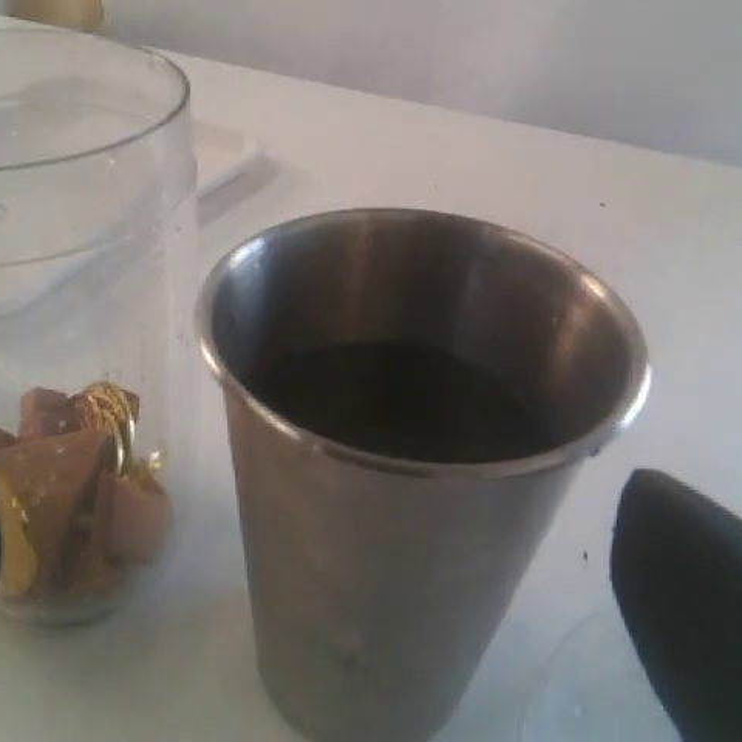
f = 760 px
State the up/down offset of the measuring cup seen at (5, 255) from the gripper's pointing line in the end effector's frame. 3.4 centimeters up relative to the gripper axis.
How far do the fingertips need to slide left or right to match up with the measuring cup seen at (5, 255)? My estimate is 6.2 centimeters left.
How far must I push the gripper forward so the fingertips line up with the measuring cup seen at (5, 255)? Still 5.4 centimeters.
